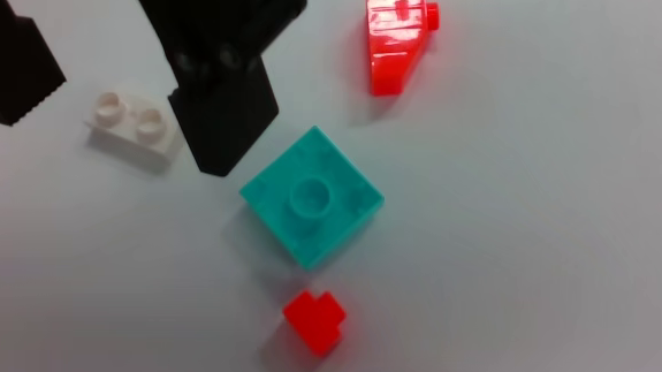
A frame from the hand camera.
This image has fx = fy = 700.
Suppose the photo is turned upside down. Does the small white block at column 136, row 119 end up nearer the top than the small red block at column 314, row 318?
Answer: no
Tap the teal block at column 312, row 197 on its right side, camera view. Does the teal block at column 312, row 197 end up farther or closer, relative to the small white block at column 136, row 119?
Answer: closer
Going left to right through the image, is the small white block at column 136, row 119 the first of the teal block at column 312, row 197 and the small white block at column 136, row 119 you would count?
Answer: yes
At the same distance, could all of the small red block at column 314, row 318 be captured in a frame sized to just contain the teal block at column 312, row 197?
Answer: yes
